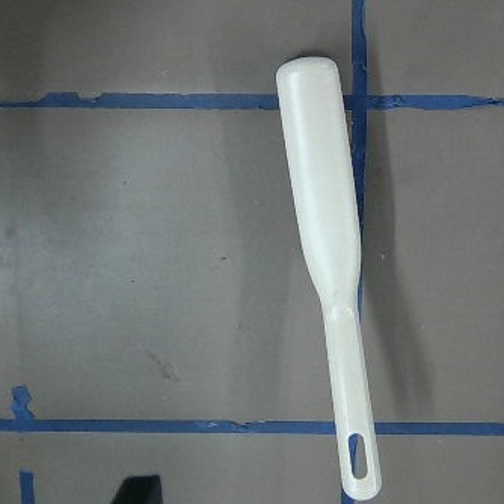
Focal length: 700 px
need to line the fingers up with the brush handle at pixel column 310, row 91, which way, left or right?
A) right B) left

B)

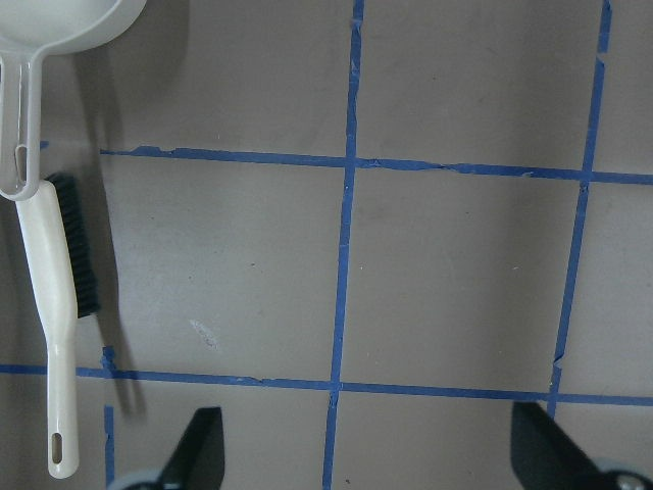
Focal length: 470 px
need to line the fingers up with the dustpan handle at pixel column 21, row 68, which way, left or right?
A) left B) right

A)

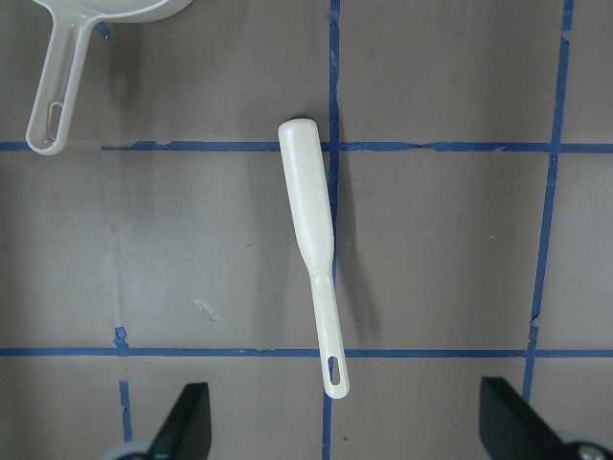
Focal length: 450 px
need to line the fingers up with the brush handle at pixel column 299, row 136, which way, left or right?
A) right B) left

B)

